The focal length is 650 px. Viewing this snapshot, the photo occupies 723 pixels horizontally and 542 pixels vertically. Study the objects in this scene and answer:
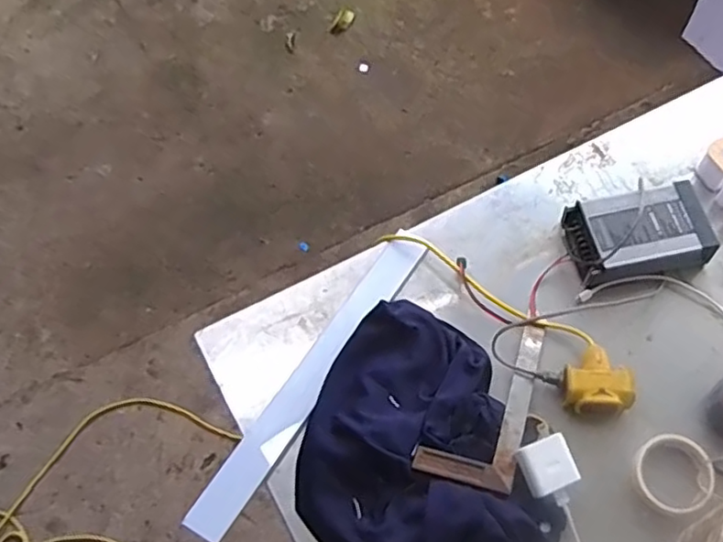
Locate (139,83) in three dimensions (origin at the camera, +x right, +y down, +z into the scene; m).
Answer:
(-0.704, -0.603, 2.321)

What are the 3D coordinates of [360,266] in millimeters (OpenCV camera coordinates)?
(4, -3, 895)

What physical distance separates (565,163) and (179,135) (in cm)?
152.6

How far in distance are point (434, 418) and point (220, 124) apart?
1.626 metres

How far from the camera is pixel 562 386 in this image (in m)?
0.742

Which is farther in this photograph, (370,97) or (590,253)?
(370,97)

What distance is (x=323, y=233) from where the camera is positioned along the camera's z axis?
6.157 feet

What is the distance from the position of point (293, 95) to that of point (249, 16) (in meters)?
0.408

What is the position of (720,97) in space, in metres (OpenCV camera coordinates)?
(0.564, -0.272, 0.965)

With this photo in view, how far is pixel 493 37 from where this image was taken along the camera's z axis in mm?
2215

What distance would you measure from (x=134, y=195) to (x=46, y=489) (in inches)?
34.98

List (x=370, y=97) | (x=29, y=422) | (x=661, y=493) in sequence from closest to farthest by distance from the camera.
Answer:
1. (x=661, y=493)
2. (x=29, y=422)
3. (x=370, y=97)

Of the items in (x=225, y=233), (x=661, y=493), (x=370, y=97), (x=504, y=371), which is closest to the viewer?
(x=661, y=493)

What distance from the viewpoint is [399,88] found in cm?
218.0

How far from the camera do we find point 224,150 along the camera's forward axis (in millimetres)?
2117

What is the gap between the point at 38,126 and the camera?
2322mm

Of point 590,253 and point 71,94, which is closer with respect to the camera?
point 590,253

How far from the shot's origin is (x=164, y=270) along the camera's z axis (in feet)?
6.454

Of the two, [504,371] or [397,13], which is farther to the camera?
[397,13]

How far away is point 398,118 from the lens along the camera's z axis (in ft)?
6.981

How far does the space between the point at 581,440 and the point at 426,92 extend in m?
1.625

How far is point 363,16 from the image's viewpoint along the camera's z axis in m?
2.314

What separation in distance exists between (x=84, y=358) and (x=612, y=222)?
4.922 ft
